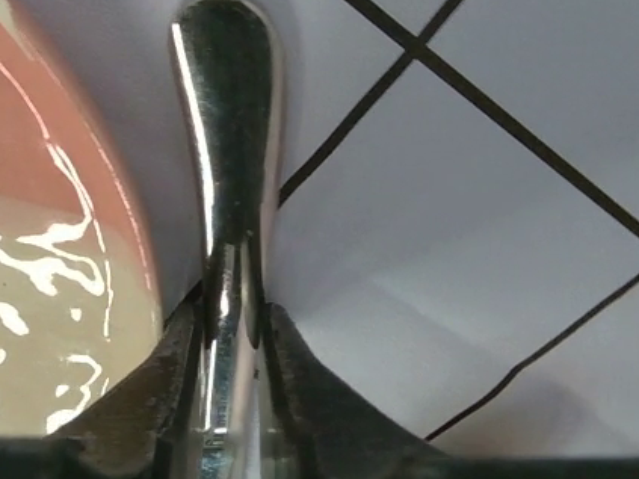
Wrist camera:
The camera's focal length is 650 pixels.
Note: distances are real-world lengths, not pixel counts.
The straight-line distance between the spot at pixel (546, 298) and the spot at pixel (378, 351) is 4.1cm.
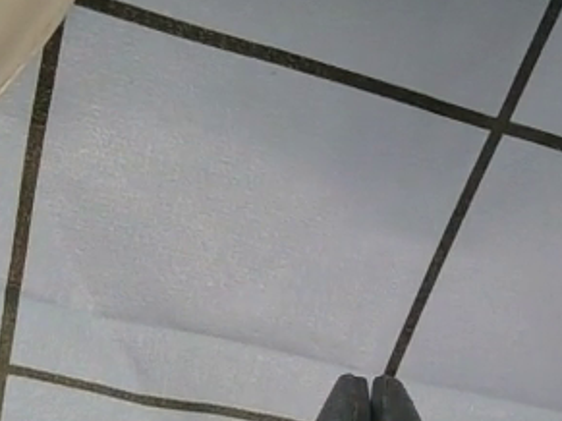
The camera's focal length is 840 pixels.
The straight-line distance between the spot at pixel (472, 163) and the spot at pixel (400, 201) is 1.6cm.
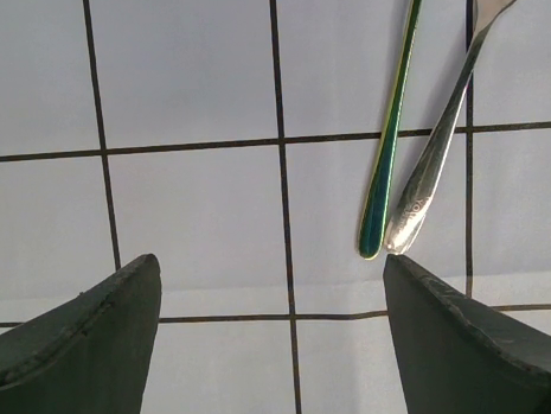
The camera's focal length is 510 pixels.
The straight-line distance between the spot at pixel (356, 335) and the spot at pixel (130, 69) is 16.1cm.
